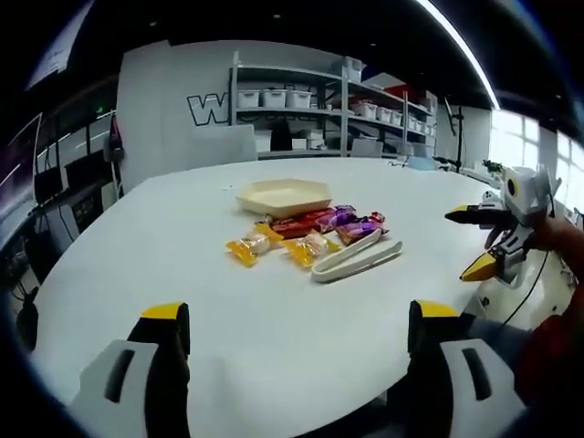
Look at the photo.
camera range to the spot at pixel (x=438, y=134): 3.58 m
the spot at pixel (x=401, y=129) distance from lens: 2.86 m
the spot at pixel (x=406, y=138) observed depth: 2.90 m
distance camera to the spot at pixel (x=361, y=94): 2.64 m
